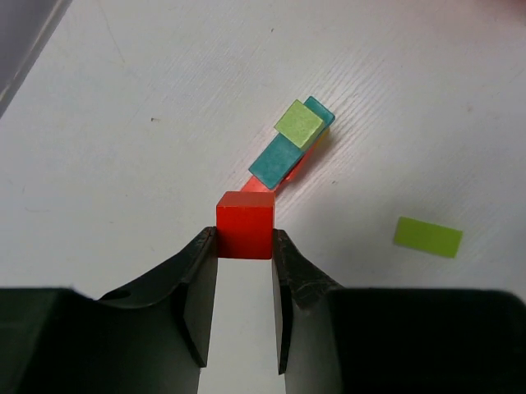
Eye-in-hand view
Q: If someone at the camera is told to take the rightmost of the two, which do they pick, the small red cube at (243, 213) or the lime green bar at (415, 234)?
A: the lime green bar
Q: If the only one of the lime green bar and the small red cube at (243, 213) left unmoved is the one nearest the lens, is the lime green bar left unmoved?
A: no
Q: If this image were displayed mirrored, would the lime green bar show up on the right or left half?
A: left
